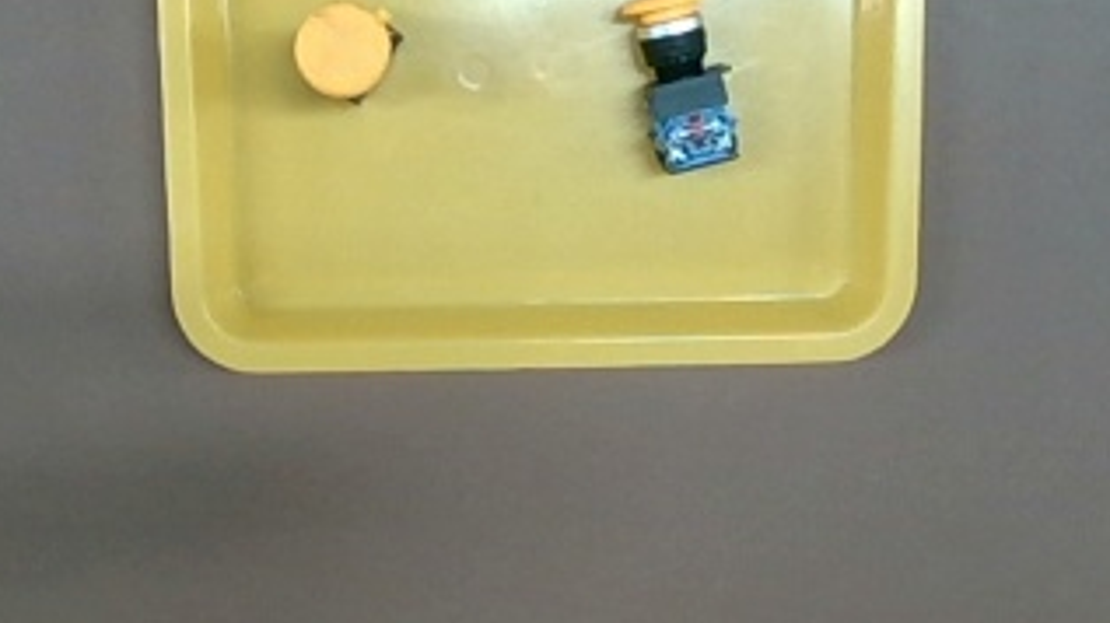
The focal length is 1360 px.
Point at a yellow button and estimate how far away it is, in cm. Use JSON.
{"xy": [344, 50], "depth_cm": 54.5}
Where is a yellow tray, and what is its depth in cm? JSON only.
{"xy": [467, 218], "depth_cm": 62.8}
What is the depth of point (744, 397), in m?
0.637
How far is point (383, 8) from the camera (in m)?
0.615
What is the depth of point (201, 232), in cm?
60.4
